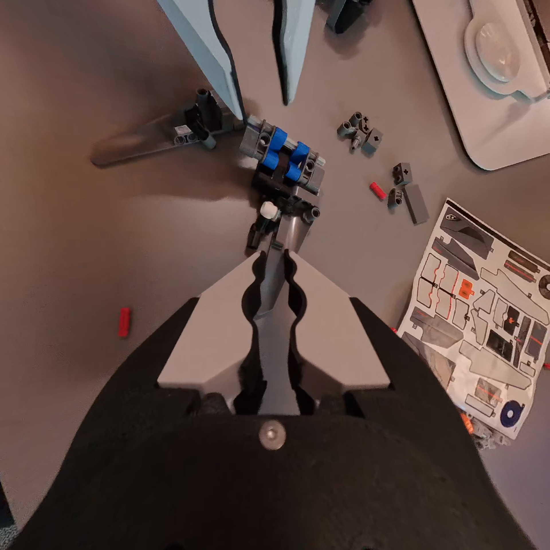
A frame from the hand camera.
Of the two, point (56, 59) and point (217, 73), which one is farther back? Answer: point (56, 59)
Give me the direct distance from point (527, 388) to point (333, 92). Measure in mm. Leave out the unit. Answer: 304
Report the depth value at point (527, 388). Measure in mm. Leave out the unit. Answer: 203
Find out if point (333, 92) is farther than 100 millimeters from the camera
Return a boolean. Answer: True
Tell me how far into the scene point (314, 48) sits, measured from the camera. Measure in mm. Leave out the unit. Answer: 187
Estimate the camera's range to point (540, 304). Measure in mm. Leave out the unit. Answer: 216
Let me know the depth of point (412, 243). Measure in mm. Leave out the unit. Answer: 195
